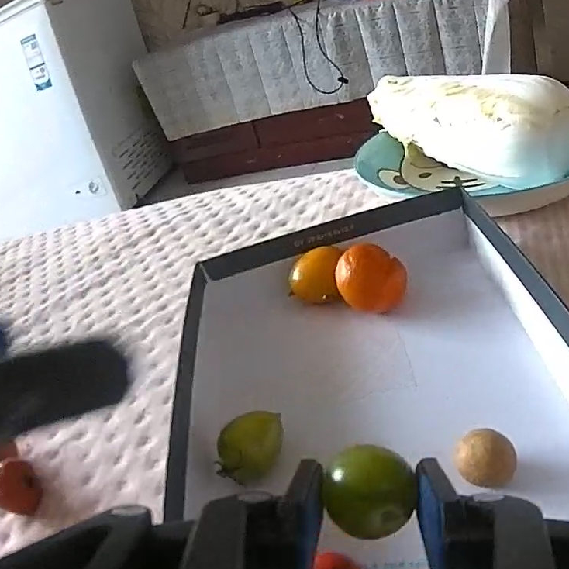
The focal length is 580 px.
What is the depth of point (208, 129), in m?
1.816
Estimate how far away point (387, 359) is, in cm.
29.5
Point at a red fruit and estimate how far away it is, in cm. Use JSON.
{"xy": [14, 486], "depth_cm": 25.0}
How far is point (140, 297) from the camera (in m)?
0.415
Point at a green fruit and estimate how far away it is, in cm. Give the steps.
Pixel: (371, 486)
Edges: (369, 444), (369, 539)
Size in the image = 539 − 444 = 95 px
Physical size ≈ 2.3 cm
Depth = focal length × physical size / size in the image = 580 × 2.3 / 95 = 14.0 cm
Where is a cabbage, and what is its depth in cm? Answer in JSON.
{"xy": [518, 132], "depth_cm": 36.0}
